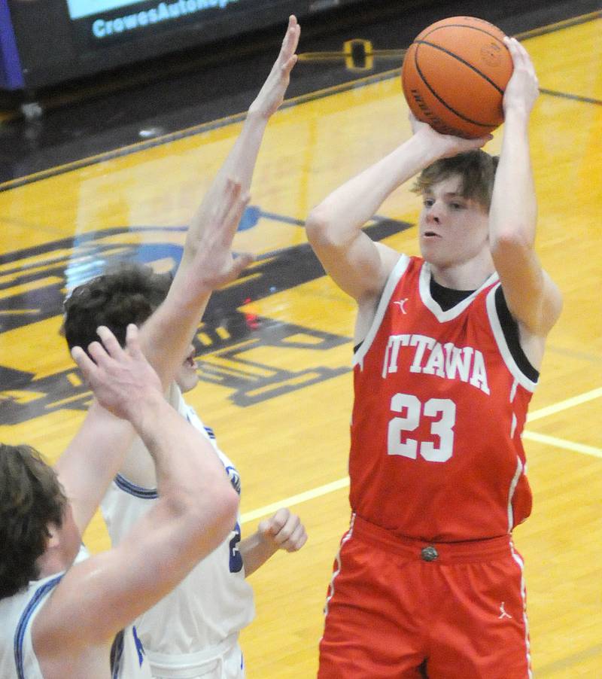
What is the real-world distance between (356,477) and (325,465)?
5.74 metres

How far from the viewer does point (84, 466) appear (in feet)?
20.5

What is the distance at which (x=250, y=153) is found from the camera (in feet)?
22.1

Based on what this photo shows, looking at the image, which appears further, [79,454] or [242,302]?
[242,302]

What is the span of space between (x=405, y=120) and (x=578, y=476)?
10984 mm

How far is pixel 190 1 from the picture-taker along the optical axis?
2736 centimetres

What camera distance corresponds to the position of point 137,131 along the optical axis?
24.7 m

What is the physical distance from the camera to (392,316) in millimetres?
7891

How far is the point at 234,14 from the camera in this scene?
2789cm

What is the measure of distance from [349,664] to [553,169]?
13.9m

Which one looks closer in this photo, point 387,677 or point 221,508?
point 221,508

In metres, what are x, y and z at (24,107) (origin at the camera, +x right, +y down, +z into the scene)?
(-2.52, -2.11, 26.34)

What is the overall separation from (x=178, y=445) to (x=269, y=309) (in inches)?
480

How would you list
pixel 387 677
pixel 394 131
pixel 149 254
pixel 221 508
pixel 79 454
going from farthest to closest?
pixel 394 131 → pixel 149 254 → pixel 387 677 → pixel 79 454 → pixel 221 508

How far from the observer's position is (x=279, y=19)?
28.6 m

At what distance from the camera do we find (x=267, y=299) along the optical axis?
58.1ft

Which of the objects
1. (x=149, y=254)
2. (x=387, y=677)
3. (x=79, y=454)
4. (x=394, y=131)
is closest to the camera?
(x=79, y=454)

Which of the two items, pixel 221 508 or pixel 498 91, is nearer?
pixel 221 508

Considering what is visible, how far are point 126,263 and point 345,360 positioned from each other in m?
8.05

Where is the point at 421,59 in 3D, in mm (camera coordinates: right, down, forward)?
(343, -800, 8258)

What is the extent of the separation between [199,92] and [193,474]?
71.4ft

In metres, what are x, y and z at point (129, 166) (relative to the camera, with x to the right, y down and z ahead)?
(-1.36, -1.37, 22.92)

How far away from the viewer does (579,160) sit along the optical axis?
21406mm
